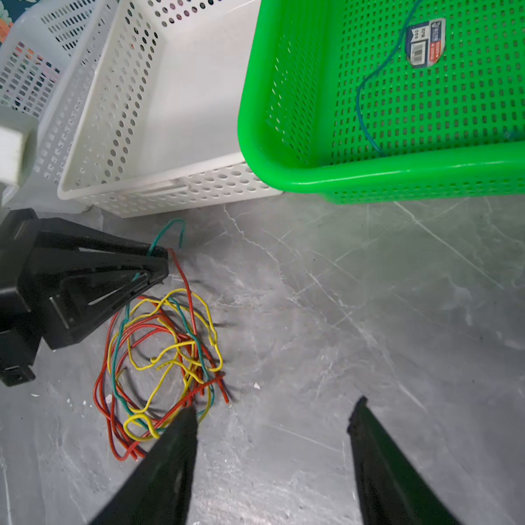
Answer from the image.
left/right distance from the fingertips to the label at (424, 40)
Measure in mm.
Maybe 155mm right.
Project the fingertip-to-label at (424, 40) vector onto the approach axis: how long is it in mm?
290mm in the pointing direction.
The label at (424, 40): does the gripper go up or down in its camera picture to point straight at it?
Up, toward the label at (424, 40).
